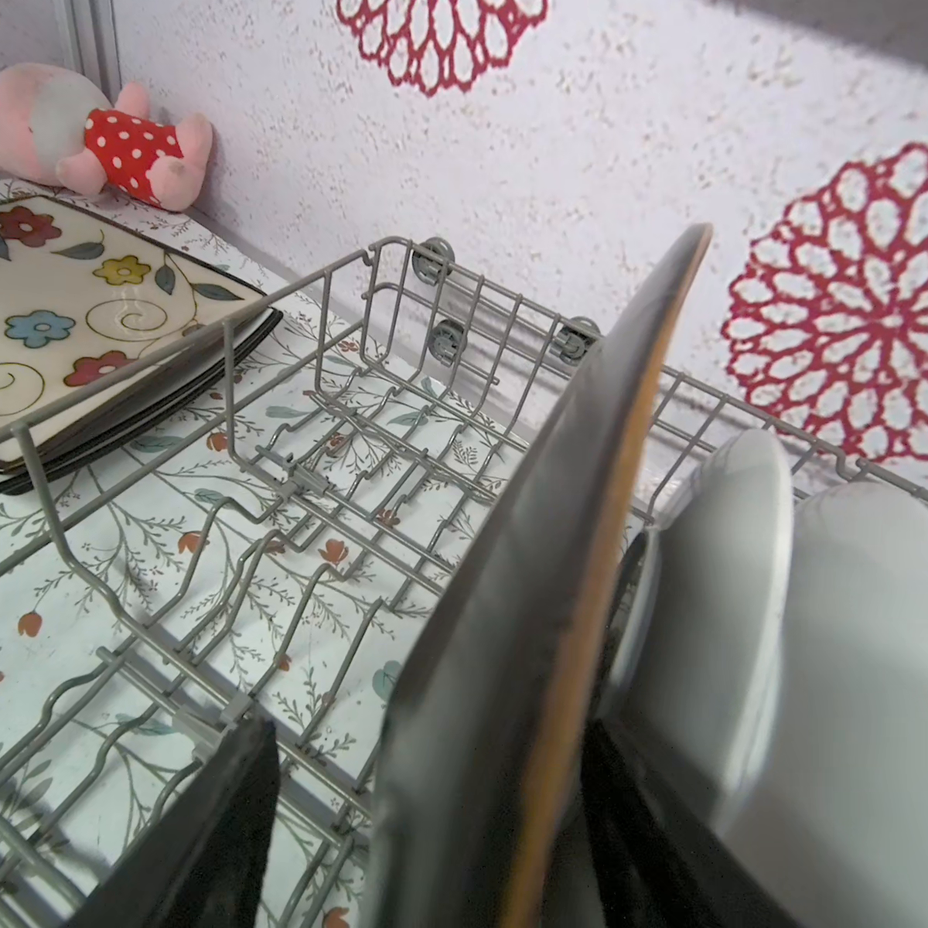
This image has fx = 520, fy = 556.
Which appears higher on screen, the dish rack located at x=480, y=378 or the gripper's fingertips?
the dish rack located at x=480, y=378
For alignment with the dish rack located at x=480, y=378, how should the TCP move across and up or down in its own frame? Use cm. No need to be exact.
4 centimeters to the right and 5 centimeters down
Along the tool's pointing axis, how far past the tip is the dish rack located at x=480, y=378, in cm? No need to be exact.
34 centimeters
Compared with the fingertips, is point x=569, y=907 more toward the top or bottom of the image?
bottom
